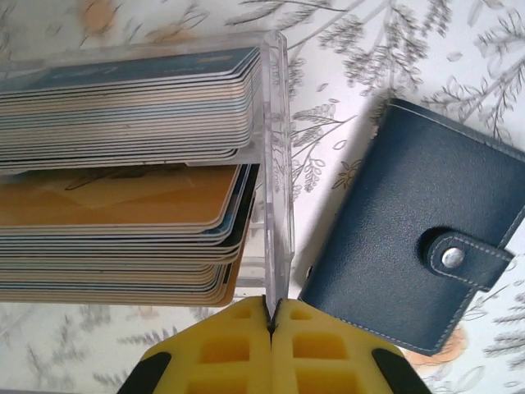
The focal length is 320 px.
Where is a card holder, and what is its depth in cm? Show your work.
Location: (432, 209)
Edges: (347, 196), (504, 270)
Apparent size = sqrt((504 - 347)^2 + (270 - 196)^2) = 174 px
Real size: about 7.8 cm
Distance from the camera = focal length * real size / apparent size = 320 * 7.8 / 174 = 14.3 cm
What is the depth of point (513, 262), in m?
0.16
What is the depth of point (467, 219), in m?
0.14
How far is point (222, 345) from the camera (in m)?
0.07
